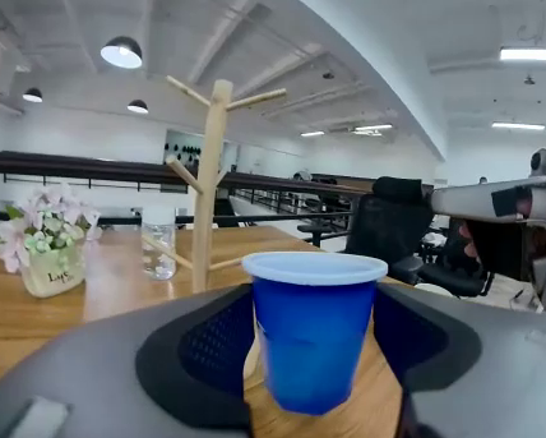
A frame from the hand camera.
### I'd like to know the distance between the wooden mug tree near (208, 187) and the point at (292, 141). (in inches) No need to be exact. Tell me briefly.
That's roughly 281 inches.

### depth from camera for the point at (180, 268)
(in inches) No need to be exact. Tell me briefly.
Maybe 18 inches.

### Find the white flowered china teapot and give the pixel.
I can't tell, because I don't see any white flowered china teapot.

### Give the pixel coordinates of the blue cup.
(314, 331)

